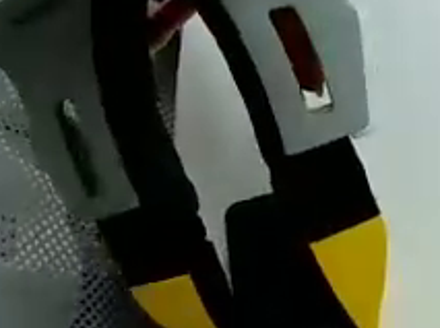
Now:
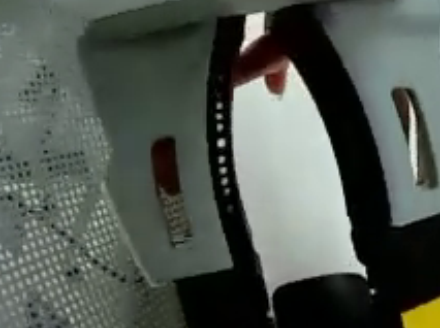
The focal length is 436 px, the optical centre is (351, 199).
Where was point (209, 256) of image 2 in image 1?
[119, 197]
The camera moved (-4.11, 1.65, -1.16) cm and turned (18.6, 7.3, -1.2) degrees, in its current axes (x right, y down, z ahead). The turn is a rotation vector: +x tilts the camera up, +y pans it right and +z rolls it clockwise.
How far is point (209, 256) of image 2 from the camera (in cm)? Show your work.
In image 1: (119, 197)
Lens distortion: too large to triangulate
Depth by eye ≈ 10.4 cm
